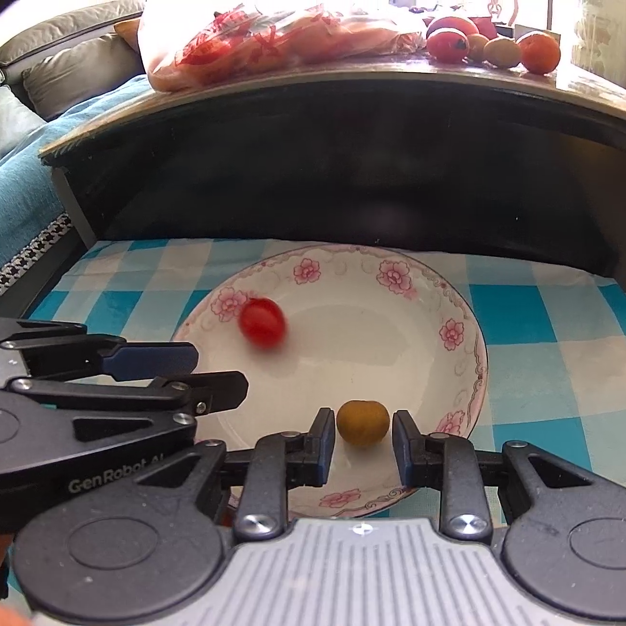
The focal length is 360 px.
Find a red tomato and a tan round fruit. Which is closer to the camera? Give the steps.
Red tomato: pixel (261, 320), depth ≈ 20.3 cm
Tan round fruit: pixel (362, 420), depth ≈ 13.9 cm
Compare the depths: 13.9 < 20.3
Answer: tan round fruit
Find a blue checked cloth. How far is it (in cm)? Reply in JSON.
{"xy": [576, 385], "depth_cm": 19.0}
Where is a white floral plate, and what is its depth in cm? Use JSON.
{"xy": [378, 327], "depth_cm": 22.3}
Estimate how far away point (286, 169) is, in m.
0.243
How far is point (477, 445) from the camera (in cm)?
17.7
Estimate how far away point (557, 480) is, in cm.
7.3
